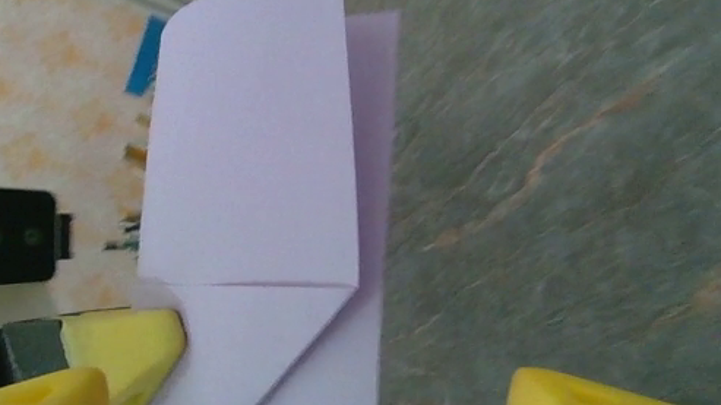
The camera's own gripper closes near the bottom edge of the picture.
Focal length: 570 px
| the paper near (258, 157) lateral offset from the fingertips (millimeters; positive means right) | -16 |
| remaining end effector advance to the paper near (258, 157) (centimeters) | 10.4 |
